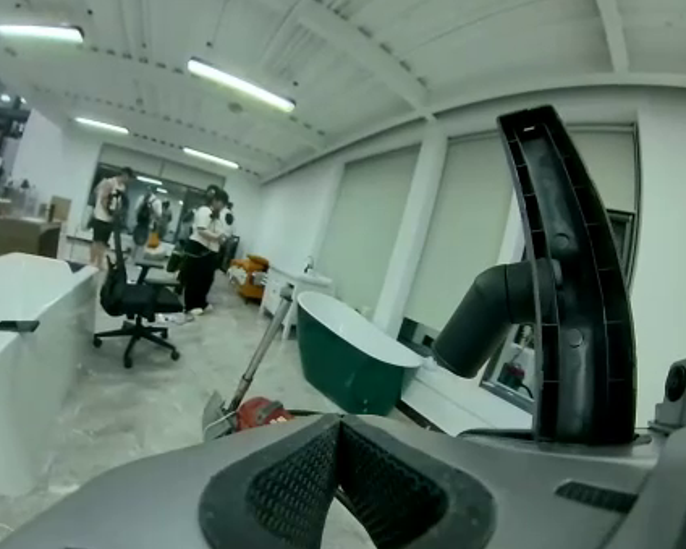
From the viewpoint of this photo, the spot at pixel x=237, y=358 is 1.93 m away.
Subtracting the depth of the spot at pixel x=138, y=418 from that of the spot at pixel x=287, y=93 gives 1.65 m.
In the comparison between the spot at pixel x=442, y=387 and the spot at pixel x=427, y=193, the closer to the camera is the spot at pixel x=442, y=387.
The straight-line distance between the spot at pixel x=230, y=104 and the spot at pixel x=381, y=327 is 2.99 m.
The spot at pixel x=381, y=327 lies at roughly 2.24 m from the camera.
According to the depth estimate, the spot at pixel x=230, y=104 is 2.40 m from the camera.
